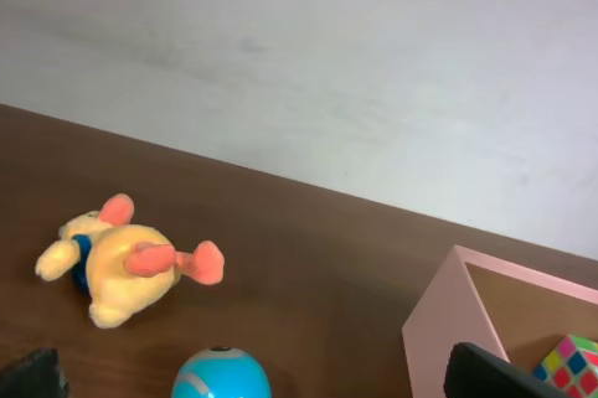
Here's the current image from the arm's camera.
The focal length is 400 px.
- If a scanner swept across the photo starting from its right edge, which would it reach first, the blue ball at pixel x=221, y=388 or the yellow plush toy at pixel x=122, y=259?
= the blue ball
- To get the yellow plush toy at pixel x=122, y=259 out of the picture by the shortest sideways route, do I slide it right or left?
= left
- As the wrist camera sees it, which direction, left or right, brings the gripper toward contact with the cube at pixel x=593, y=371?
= right
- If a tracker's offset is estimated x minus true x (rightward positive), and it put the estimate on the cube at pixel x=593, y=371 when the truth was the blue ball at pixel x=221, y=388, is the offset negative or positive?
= positive
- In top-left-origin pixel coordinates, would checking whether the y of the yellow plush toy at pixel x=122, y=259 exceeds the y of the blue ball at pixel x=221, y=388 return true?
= no
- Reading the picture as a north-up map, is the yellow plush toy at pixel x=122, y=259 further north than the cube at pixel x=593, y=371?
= yes
